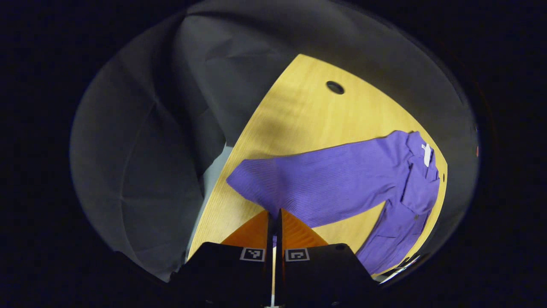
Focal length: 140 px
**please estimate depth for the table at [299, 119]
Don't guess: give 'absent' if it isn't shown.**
23.9 cm

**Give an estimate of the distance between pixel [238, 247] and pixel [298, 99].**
28.1 cm

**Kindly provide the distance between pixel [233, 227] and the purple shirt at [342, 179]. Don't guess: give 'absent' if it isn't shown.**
19.7 cm

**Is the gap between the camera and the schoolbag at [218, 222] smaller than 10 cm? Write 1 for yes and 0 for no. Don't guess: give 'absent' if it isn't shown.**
absent

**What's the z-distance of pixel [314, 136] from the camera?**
23.4 cm

